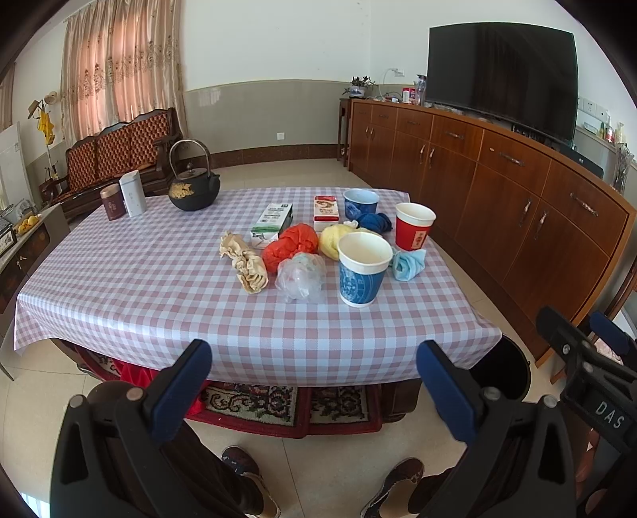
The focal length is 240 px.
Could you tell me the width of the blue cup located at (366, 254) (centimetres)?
6.0

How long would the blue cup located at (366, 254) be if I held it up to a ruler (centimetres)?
10.0

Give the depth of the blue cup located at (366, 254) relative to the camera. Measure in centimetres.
31.2

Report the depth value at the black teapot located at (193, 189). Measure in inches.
21.3

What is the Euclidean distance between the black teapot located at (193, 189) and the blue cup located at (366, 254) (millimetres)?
471

